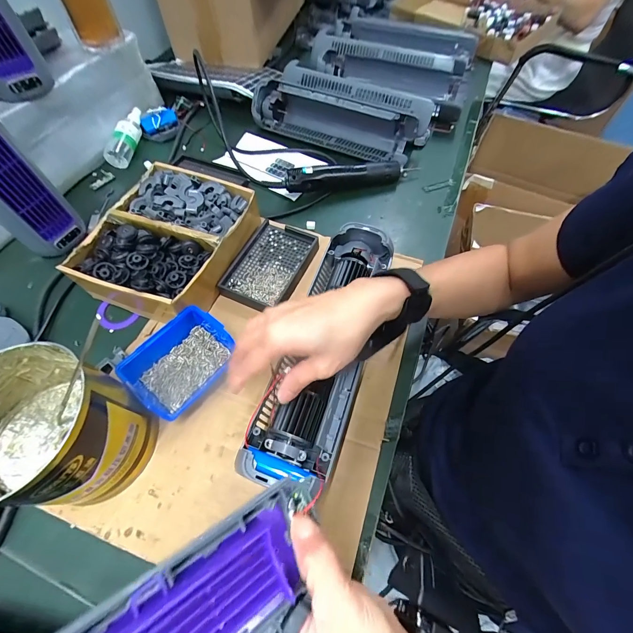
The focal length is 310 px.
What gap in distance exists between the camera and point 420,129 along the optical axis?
665 millimetres

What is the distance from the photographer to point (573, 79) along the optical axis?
4.122 ft

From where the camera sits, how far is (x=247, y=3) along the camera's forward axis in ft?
2.065

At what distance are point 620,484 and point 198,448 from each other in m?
0.339

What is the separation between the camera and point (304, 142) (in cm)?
60.1

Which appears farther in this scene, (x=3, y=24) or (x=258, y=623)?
(x=3, y=24)

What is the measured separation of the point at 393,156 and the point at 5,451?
2.185ft

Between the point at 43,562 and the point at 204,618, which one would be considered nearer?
the point at 204,618

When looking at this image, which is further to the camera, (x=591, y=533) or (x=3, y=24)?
(x=3, y=24)

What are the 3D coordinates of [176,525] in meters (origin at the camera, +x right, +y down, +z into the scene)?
(-0.134, 0.201, 0.302)

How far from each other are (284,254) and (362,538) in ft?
1.143

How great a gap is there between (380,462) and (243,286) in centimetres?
27.1

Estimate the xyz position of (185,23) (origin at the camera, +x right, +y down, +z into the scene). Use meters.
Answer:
(-0.291, -0.652, 0.701)

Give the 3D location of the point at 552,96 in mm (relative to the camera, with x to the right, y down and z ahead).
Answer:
(964, -895, 1283)

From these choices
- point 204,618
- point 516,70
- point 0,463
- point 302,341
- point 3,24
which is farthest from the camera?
point 516,70

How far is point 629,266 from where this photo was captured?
0.204 m

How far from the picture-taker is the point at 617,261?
0.215 meters

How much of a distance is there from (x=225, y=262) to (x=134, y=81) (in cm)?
45.6

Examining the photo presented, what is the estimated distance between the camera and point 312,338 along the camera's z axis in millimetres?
244

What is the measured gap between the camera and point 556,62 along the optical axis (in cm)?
123.5

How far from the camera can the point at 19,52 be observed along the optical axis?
1.403 feet

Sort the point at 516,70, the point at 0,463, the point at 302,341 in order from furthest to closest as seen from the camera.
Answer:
the point at 516,70 > the point at 0,463 > the point at 302,341

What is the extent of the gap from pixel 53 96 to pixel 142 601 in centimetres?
66.5
